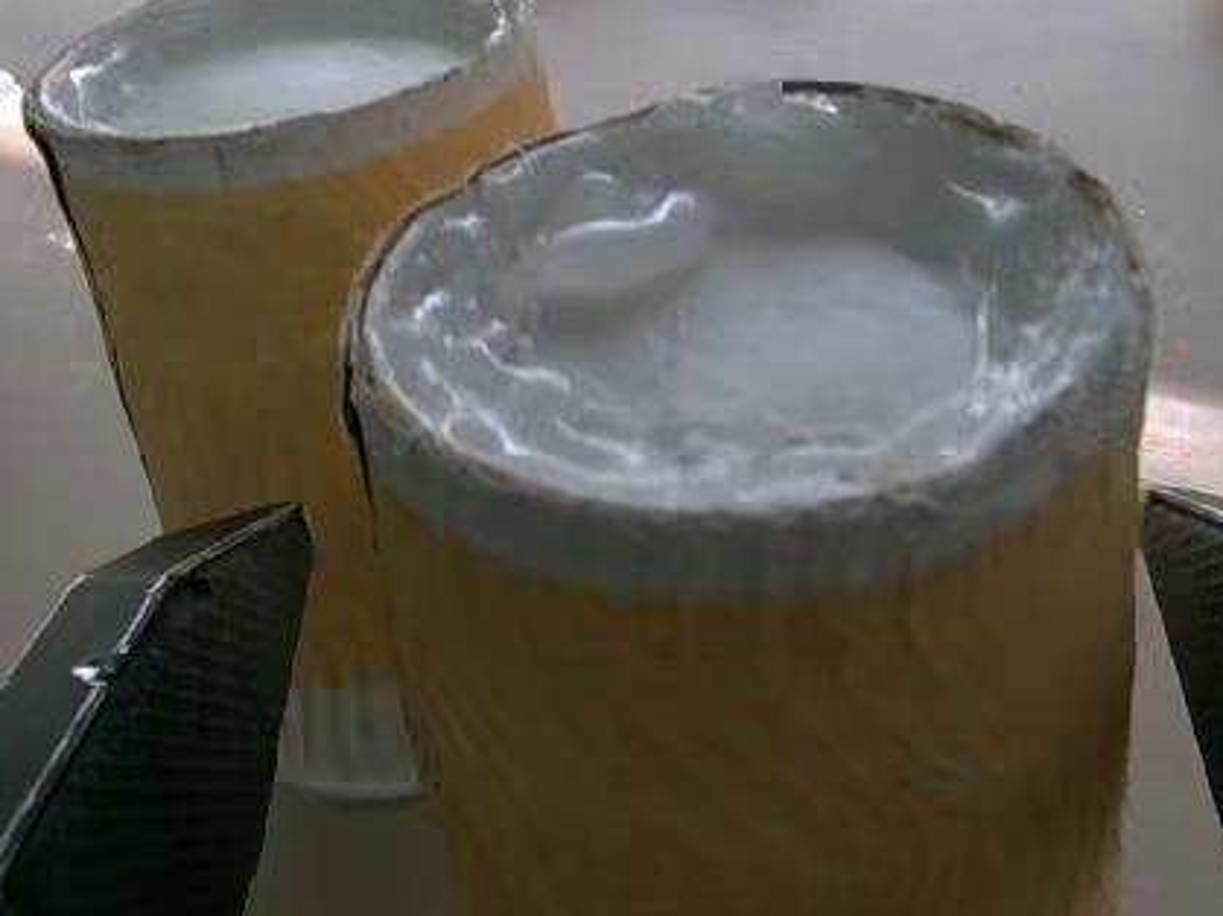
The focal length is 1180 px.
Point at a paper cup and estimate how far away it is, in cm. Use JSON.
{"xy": [757, 497], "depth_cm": 6.6}
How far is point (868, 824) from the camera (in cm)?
7.3
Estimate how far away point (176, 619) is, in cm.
7.5
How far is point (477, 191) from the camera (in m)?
0.094
